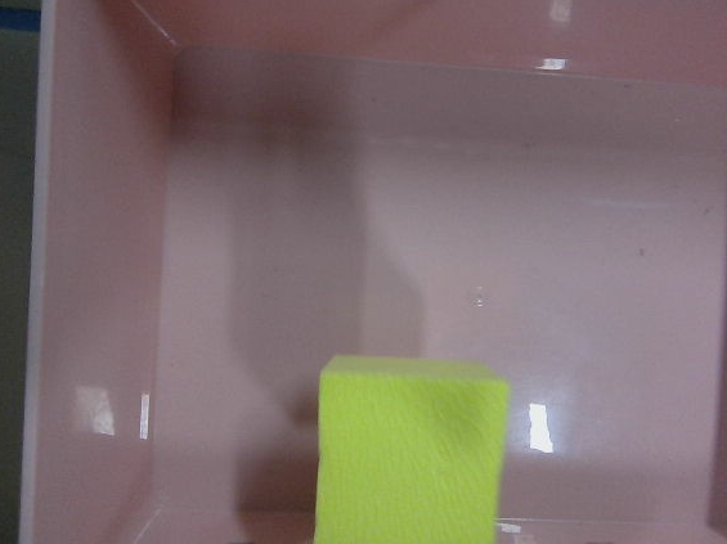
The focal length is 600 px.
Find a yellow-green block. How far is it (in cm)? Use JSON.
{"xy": [412, 428], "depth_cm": 22.9}
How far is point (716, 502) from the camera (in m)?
0.303
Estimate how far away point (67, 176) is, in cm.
19.6
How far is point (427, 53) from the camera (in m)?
0.278
